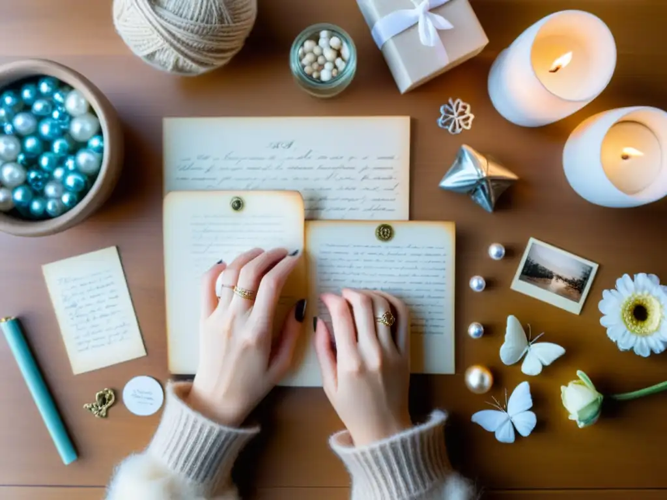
the handwritten note card seen at [298, 161] actual length (inches): 8.6
the polaroid photograph physical width (inches): 2.6
depth of the handwritten note card seen at [298, 161] (inches): 24.7
gripper opening for the lit white pillar candle seen at [552, 68] (inches): 3.1
length estimate for the lit white pillar candle seen at [552, 68] (inches): 4.5
